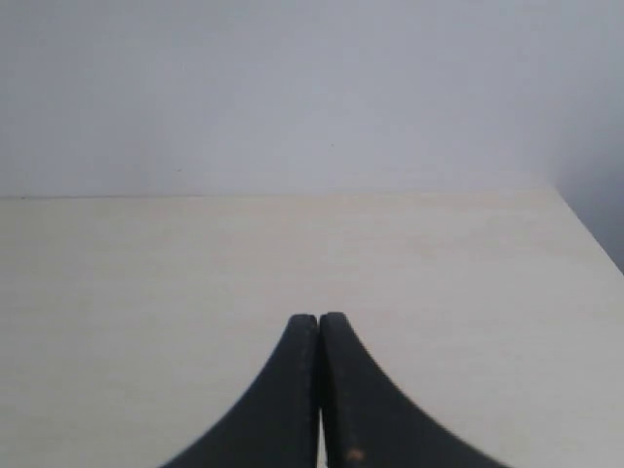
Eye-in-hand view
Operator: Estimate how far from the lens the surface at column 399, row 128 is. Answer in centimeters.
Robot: 64.2 cm
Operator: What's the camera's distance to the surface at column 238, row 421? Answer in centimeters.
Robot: 7.3 cm
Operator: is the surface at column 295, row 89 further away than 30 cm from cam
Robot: yes
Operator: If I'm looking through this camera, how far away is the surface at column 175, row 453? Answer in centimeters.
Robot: 40.9 cm
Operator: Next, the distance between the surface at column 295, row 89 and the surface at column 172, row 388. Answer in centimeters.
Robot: 36.7 cm
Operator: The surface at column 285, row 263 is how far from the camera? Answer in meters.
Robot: 0.589 m
